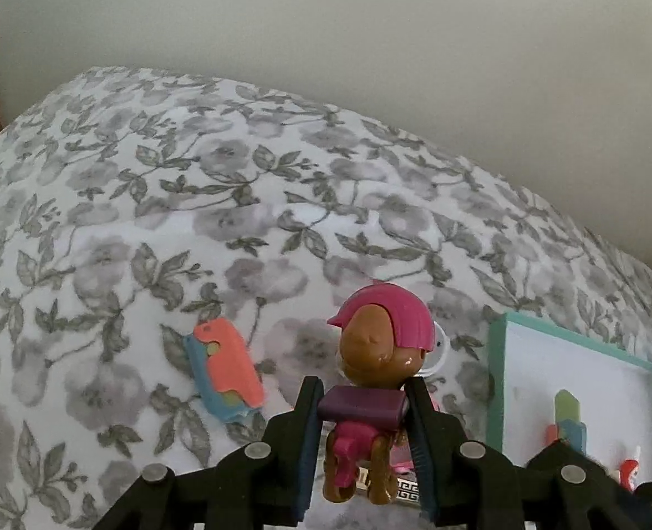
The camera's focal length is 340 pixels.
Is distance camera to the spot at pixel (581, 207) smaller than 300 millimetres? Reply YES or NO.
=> NO.
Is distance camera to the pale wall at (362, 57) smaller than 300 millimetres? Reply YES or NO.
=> NO.
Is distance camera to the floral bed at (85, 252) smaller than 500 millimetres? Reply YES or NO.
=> YES.
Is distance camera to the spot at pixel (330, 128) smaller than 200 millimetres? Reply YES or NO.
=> NO.
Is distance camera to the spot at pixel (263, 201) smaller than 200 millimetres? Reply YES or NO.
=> NO.
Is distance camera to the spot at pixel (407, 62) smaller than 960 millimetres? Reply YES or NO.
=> YES.
